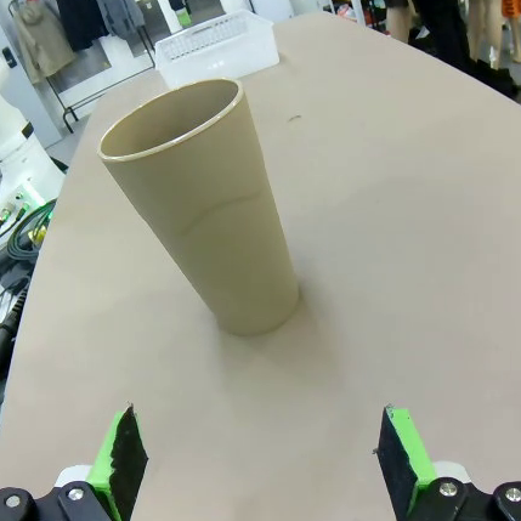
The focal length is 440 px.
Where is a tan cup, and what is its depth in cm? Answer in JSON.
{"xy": [185, 158], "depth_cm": 19.8}
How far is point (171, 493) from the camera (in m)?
0.25
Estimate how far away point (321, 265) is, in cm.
33.9
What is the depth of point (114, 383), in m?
0.32
